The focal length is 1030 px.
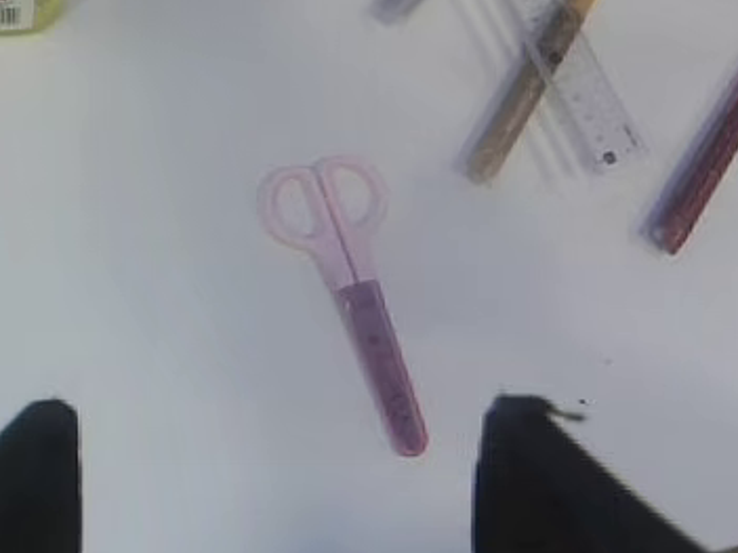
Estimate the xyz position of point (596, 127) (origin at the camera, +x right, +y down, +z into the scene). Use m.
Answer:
(0.101, -0.067, 0.474)

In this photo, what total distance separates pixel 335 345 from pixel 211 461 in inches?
2.61

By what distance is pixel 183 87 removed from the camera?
0.418 m

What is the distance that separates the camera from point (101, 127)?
402mm

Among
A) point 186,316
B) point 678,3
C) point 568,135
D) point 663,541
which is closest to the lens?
point 663,541

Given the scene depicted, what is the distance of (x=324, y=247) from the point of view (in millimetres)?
419

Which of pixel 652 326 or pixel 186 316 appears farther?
pixel 652 326

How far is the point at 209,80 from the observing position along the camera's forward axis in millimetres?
422

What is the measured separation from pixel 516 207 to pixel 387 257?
0.065m

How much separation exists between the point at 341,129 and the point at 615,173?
12.6cm

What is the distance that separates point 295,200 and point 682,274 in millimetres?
175

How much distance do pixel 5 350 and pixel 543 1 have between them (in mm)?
288

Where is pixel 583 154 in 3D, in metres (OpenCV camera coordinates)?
(0.095, -0.055, 0.470)

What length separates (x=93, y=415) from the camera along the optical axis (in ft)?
1.228

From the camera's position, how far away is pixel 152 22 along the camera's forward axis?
42.1cm

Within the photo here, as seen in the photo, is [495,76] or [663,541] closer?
[663,541]

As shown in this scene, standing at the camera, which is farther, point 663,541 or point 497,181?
point 497,181

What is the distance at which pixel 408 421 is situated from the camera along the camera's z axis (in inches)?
16.03

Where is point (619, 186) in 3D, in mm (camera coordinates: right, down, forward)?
(110, -41, 472)

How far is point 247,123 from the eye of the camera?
1.387ft

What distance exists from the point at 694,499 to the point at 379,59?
0.222 meters

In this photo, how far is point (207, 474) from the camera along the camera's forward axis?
1.254 ft

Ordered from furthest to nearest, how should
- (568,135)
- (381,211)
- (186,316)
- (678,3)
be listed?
1. (678,3)
2. (568,135)
3. (381,211)
4. (186,316)
